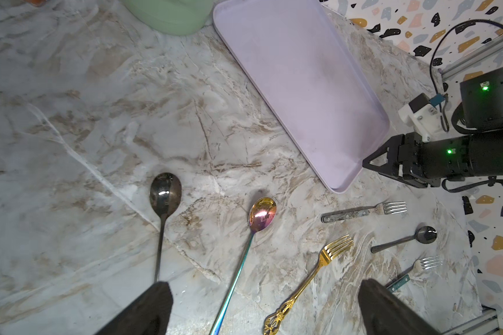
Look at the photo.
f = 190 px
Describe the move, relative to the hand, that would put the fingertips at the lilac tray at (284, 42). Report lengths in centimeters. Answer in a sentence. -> Move the gripper 3.4 cm to the right, 14.0 cm up and 39.1 cm forward.
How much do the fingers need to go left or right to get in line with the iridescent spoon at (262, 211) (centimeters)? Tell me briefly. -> Something like 0.6 cm to the left.
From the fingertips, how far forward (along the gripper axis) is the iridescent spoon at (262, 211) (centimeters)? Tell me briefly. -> 17.3 cm in the pointing direction.
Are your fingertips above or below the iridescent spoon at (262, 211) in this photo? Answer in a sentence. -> In the photo, the fingertips are below the iridescent spoon at (262, 211).
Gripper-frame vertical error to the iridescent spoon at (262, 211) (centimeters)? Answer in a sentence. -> The TCP, moving up or down in the gripper frame to center on the iridescent spoon at (262, 211), needs to go 8.2 cm down.
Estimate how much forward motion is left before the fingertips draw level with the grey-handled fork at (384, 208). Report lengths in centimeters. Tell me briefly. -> Around 29.1 cm forward.
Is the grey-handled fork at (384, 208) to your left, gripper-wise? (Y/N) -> N
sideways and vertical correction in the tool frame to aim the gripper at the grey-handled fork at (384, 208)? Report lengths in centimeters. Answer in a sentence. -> Aligning the claw with the grey-handled fork at (384, 208) in gripper coordinates takes 26.0 cm to the right and 16.0 cm down.
